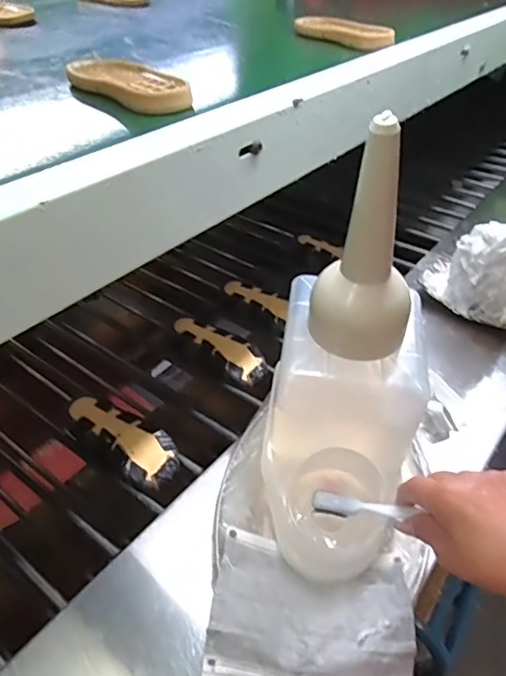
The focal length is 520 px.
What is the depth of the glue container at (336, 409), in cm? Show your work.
Opposite edges: (405, 279), (344, 579)
Real span ≈ 29.6 cm
Span in pixels = √((405 - 344)² + (579 - 279)²) = 306 px
Distance from the camera = focal length · real span / span in pixels = 520 · 29.6 / 306 = 50.3 cm
